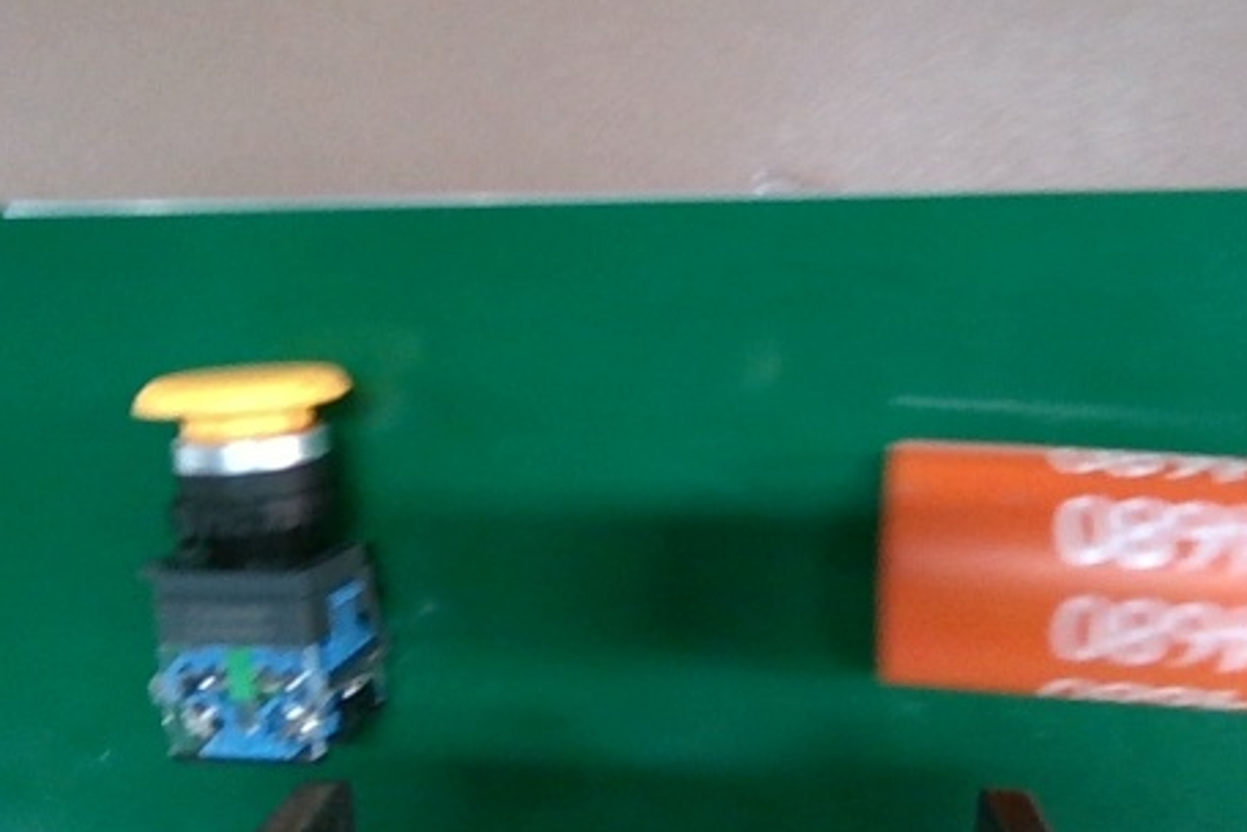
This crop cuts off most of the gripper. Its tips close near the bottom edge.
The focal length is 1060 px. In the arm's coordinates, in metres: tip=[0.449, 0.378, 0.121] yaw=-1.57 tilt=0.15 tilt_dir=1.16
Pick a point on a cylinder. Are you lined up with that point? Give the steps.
Cylinder: at (1128, 576)
Going straight down, the gripper lands at: (727, 703)
Gap right in the picture: about 0.073 m
Gap up in the picture: about 0.033 m
Picture right, in the arm's axes = (cos(yaw), sin(yaw)) = (cos(-1.57), sin(-1.57)) = (0.001, -1.000)
Picture up, in the arm's axes = (-sin(yaw), cos(yaw)) = (1.000, 0.001)
Move = gap right * picture right + gap up * picture up = 0.073 * (0.001, -1.000) + 0.033 * (1.000, 0.001) = (0.033, -0.073) m
Target = tip + move = (0.449, 0.378) + (0.033, -0.073) = (0.482, 0.305) m
Distance to move = sqrt(0.033^2 + (-0.073)^2) = 0.080 m
Lined up (within 0.02 m)? 0.080 >= 0.02, so no
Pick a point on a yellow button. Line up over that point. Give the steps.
Yellow button: at (263, 565)
Going straight down, the gripper lands at: (727, 703)
Gap right in the picture: about -0.092 m
Gap up in the picture: about 0.031 m
Picture right, in the arm's axes = (cos(yaw), sin(yaw)) = (cos(-1.57), sin(-1.57)) = (0.001, -1.000)
Picture up, in the arm's axes = (-sin(yaw), cos(yaw)) = (1.000, 0.001)
Move = gap right * picture right + gap up * picture up = -0.092 * (0.001, -1.000) + 0.031 * (1.000, 0.001) = (0.031, 0.092) m
Target = tip + move = (0.449, 0.378) + (0.031, 0.092) = (0.480, 0.470) m
Distance to move = sqrt(0.031^2 + 0.092^2) = 0.097 m
Lined up before moving (within 0.02 m)? 0.097 >= 0.02, so no
